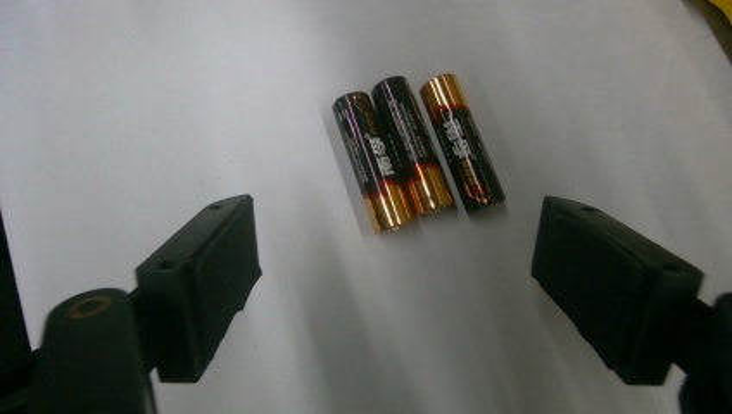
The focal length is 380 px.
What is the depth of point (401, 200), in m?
0.127
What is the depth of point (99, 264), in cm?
13.2
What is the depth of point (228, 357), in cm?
12.7
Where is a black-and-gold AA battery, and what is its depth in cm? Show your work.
Location: (451, 116)
Edges: (436, 79), (486, 205)
Apparent size = √((486 - 436)² + (205 - 79)²) = 136 px
Physical size ≈ 4.8 cm
Depth = focal length · physical size / apparent size = 380 · 4.8 / 136 = 13.4 cm
